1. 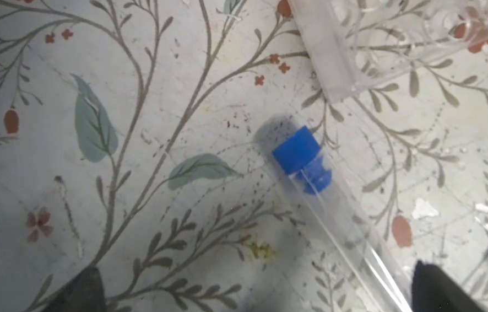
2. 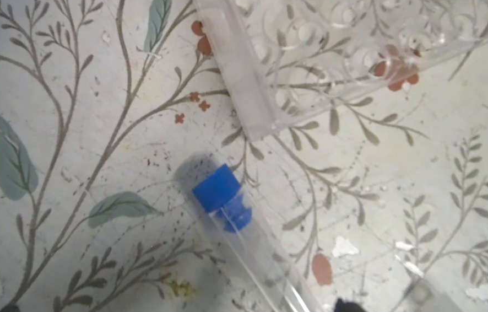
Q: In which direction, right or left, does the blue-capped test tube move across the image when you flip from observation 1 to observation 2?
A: left
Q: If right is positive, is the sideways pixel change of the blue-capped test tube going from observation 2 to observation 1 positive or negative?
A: positive
